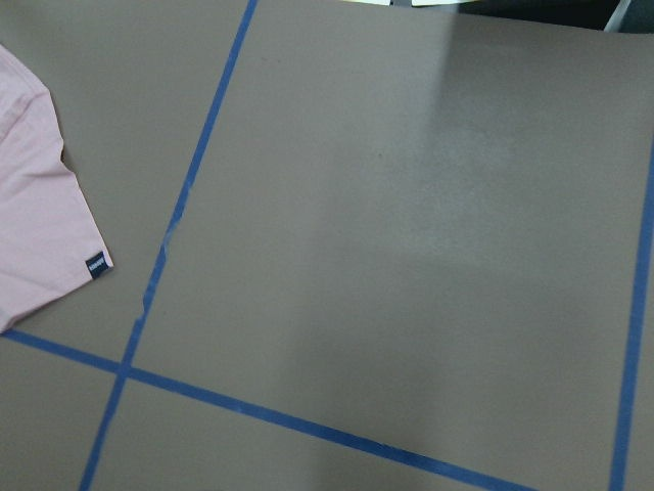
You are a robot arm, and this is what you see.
Calculate the distance from the point at (22,425) to the point at (17,192). Measure in inches. -> 8.9 inches
From the point at (32,216), how far is the point at (120,302) in inches? -> 5.4 inches
How far away does the point at (120,302) sit from the point where this was shot in inches? -> 17.1 inches
Give me the range from the camera to the point at (410,439). Measure in inches. -> 14.5 inches
Estimate the real-world distance between the point at (410,439) and the point at (496,395). Measure in inches. -> 3.0 inches
What's the depth to the point at (32,216) in inches? -> 18.5 inches
